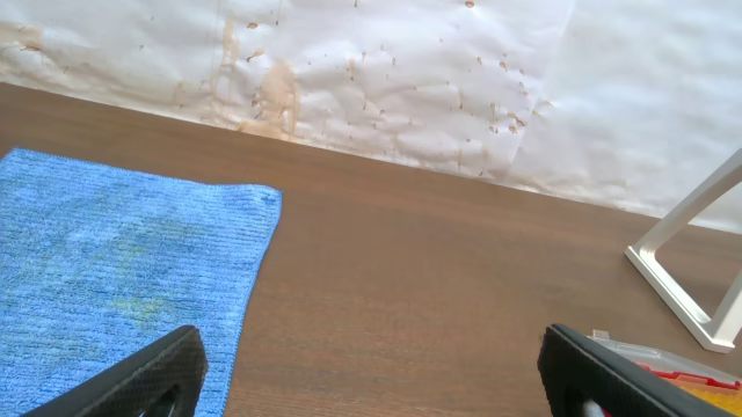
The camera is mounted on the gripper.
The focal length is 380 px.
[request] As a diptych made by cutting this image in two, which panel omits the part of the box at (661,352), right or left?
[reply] left
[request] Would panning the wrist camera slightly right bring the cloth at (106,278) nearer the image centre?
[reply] no
